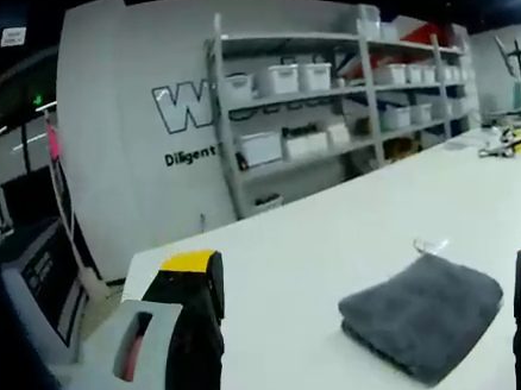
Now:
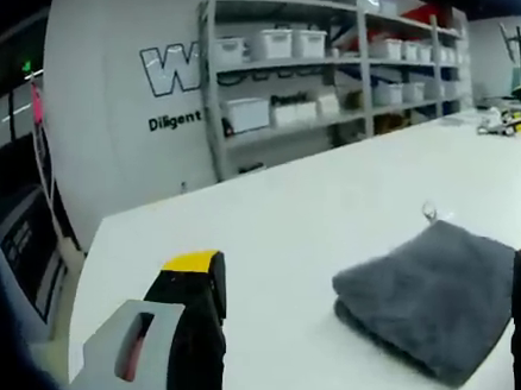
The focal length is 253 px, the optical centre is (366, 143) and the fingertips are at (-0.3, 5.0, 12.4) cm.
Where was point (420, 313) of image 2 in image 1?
[404, 327]
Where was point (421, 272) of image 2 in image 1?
[409, 297]
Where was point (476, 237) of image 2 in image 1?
[456, 266]
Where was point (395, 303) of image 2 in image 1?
[386, 320]
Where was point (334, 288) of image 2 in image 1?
[340, 311]
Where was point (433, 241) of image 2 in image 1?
[421, 272]
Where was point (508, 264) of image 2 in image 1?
[482, 288]
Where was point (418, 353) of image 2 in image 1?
[400, 358]
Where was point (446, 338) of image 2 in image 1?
[422, 345]
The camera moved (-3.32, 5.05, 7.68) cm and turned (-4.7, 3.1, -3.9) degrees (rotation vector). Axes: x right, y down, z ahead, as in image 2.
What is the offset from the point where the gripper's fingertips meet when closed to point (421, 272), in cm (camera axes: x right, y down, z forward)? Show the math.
Same point in image 1: (409, 297)
Lens distortion: significant, but it mostly cancels in the depth
With the camera's turn undone = (409, 297) rotated by (4.7, -3.1, 3.9) degrees = (384, 271)
Disparity in x = 384 - 421 = -37 px
Pixels from centre = 384 - 366 = 18 px
Depth = (focal length * move right - pixels from centre * move ahead) / disparity = (253 * (-3.32) - 18 * 7.68) / (-37) = (-839.96 - 138.24) / (-37) = -978.2 / (-37) = 26.4 cm
Right of the camera: about 6.5 cm
Down from the camera: about 15.2 cm
Offset = (right, down, depth) - fingertips = (6.5, 15.2, 26.4) - (-0.3, 5.0, 12.4) = (6.8, 10.2, 14.0) cm
Would the fingertips close on that exact spot? no
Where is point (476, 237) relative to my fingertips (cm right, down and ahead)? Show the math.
Same point in image 1: (456, 266)
Lens distortion: significant, but it mostly cancels in the depth
With the camera's turn undone = (456, 266) rotated by (4.7, -3.1, 3.9) degrees = (431, 245)
Disparity in x = 431 - 476 = -45 px
Pixels from centre = 431 - 366 = 65 px
Depth = (focal length * move right - pixels from centre * move ahead) / disparity = (253 * (-3.32) - 65 * 7.68) / (-45) = (-839.96 - 499.2) / (-45) = -1339.16 / (-45) = 29.8 cm
Right of the camera: about 14.7 cm
Down from the camera: about 12.5 cm
Offset = (right, down, depth) - fingertips = (14.7, 12.5, 29.8) - (-0.3, 5.0, 12.4) = (15.0, 7.5, 17.4) cm
Would the fingertips close on that exact spot? no
